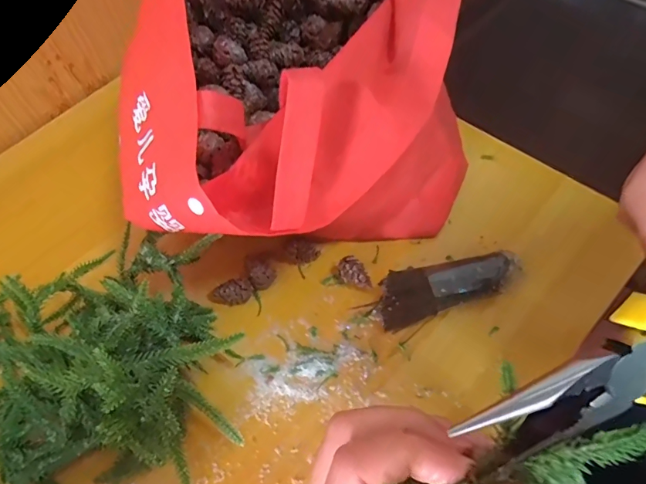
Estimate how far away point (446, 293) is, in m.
0.369
